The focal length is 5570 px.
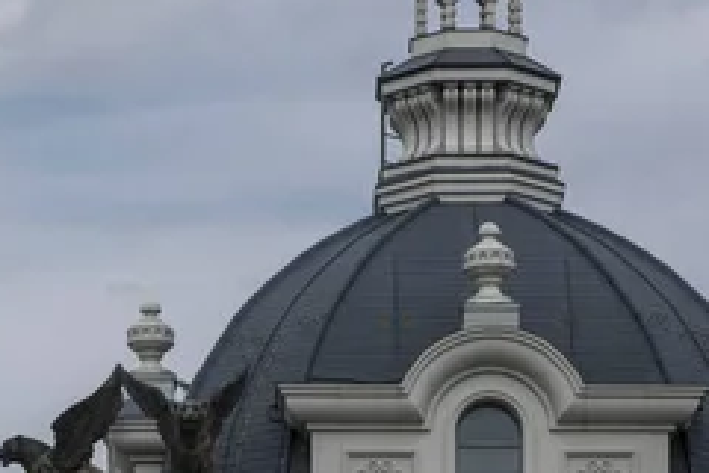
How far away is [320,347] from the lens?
215 ft

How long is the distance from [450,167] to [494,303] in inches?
255

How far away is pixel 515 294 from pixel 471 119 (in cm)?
444

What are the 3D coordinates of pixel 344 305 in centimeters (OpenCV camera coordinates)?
(-12, 82, 6596)

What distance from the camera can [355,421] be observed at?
62.7 meters

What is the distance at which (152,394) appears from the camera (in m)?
62.5

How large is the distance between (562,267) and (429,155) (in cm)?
371

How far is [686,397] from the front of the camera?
62853 millimetres

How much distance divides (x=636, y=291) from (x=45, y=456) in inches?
323

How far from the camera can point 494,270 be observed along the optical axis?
63572 mm

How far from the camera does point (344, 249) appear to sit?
67.7 meters

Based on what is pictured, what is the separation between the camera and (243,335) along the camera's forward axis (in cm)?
6737

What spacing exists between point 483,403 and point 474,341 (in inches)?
33.8

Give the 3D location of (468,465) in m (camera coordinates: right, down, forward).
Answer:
(1.28, 2.59, 63.03)

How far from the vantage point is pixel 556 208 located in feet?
229

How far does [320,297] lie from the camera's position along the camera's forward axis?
66516 mm

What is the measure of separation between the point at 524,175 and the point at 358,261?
331cm

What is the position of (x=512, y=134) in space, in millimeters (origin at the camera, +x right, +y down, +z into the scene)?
(1980, -1277, 69959)
